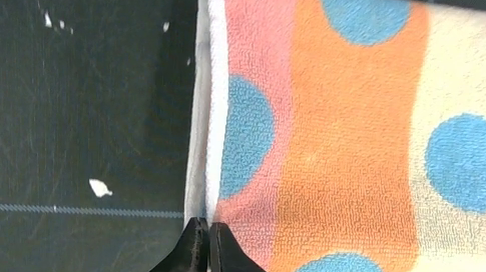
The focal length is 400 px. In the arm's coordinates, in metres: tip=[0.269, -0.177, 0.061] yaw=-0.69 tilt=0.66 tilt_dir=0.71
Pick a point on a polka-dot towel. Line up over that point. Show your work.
Polka-dot towel: at (364, 140)
Spot straight below the gripper: (196, 197)
Gap right in the image: about 0.068 m
Gap up in the image: about 0.032 m
Image right, in the arm's axes = (cos(yaw), sin(yaw)) = (cos(-0.69), sin(-0.69)) = (0.771, -0.637)
Image up, in the arm's axes = (-sin(yaw), cos(yaw)) = (0.637, 0.771)
Move = gap right * image right + gap up * image up = 0.068 * (0.771, -0.637) + 0.032 * (0.637, 0.771) = (0.073, -0.019) m
Goal = tip + move = (0.269, -0.177) + (0.073, -0.019) = (0.342, -0.196) m
Length of the move = sqrt(0.073^2 + (-0.019)^2) = 0.075 m
Lined up before moving (within 0.02 m)? 0.075 >= 0.02, so no
